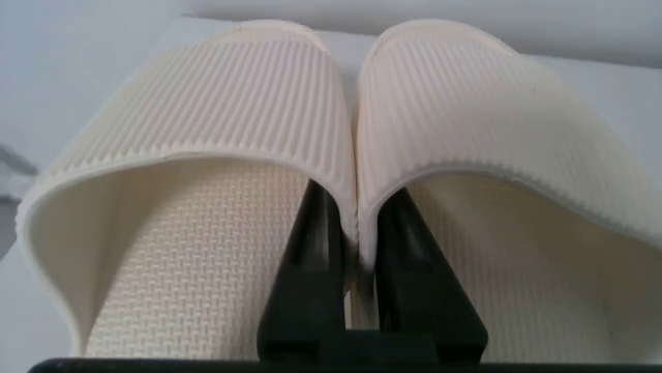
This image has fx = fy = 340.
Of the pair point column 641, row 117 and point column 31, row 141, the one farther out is point column 31, row 141.
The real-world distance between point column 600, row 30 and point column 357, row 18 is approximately 17.9 centimeters.
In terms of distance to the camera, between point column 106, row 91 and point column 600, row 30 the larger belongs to point column 106, row 91.
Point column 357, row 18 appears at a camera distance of 27.7 centimeters.
